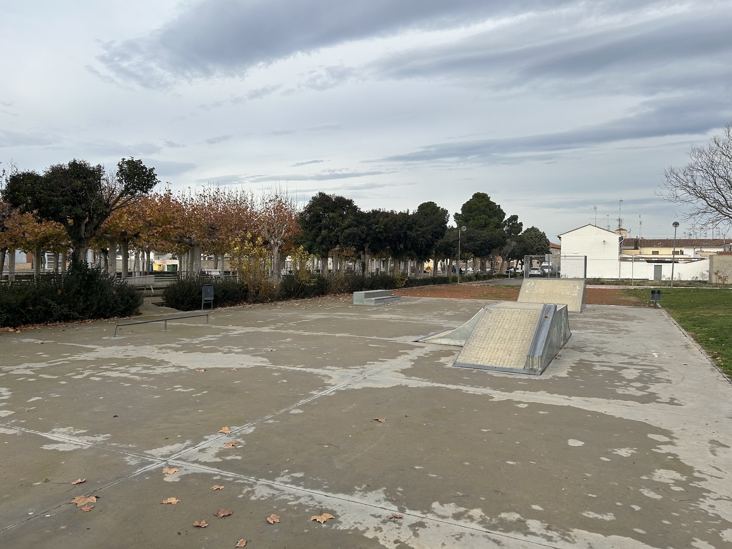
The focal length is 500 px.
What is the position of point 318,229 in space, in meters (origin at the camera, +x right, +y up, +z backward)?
(-3.05, 2.87, -31.97)

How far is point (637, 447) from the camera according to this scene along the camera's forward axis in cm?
475

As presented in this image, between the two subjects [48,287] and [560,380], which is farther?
[48,287]

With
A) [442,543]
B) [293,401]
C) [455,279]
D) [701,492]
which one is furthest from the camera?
[455,279]

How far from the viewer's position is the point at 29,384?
7.00 metres

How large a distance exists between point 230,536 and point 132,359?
660 centimetres

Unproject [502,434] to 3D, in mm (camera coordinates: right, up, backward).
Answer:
(1398, -1635, -5086)

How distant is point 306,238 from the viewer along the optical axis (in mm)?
32188

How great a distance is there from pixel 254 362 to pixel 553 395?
4869mm

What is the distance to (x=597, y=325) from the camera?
47.8 feet

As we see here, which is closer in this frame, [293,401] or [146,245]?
[293,401]

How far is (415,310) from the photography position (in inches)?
746

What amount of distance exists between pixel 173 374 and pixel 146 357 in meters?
1.78

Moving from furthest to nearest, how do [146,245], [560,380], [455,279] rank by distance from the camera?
[455,279] > [146,245] > [560,380]

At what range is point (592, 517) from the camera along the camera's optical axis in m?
3.40

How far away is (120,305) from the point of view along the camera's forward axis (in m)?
15.3

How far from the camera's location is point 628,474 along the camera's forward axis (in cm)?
412

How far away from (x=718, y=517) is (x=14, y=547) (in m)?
4.57

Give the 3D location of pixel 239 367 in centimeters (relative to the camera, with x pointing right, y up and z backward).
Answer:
(-210, -155, -823)

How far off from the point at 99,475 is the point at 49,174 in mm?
14013

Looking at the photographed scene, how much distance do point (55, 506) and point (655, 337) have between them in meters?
12.7

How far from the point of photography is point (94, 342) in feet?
35.3

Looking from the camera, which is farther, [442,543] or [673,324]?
[673,324]
